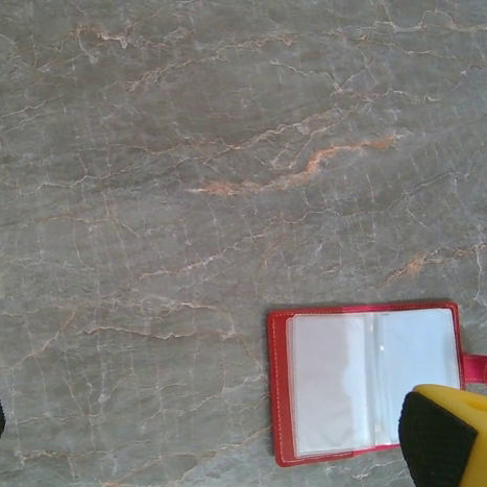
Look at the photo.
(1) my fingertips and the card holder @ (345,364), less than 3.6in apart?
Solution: no
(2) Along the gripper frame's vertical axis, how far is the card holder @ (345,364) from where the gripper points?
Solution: down 5.0in
